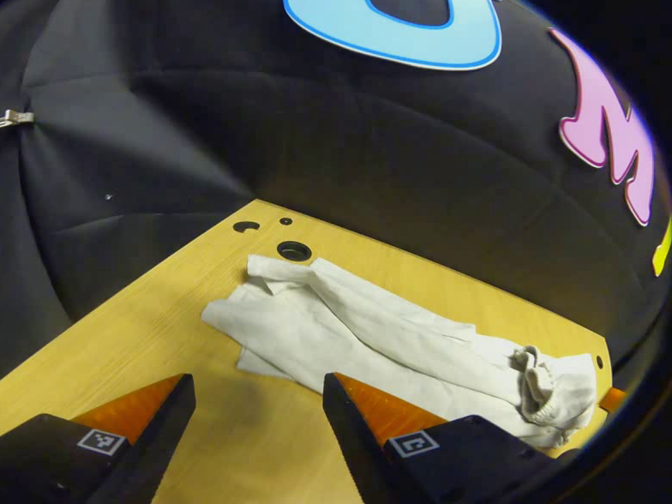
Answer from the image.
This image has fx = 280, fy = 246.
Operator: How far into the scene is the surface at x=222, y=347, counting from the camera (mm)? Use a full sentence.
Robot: The distance between the lens and the surface at x=222, y=347 is 236 millimeters.
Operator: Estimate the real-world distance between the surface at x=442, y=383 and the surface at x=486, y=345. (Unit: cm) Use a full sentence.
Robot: The actual distance between the surface at x=442, y=383 and the surface at x=486, y=345 is close to 12.5 centimeters.
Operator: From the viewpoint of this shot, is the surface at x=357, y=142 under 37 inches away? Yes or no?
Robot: Yes
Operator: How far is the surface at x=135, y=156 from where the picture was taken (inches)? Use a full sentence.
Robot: Seen from the camera, the surface at x=135, y=156 lies at a depth of 15.0 inches.
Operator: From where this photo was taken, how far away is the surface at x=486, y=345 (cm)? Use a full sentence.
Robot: The camera sees the surface at x=486, y=345 at a depth of 32.9 centimeters.
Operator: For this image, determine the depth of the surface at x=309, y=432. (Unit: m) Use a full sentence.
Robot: The distance from the camera to the surface at x=309, y=432 is 0.186 meters.
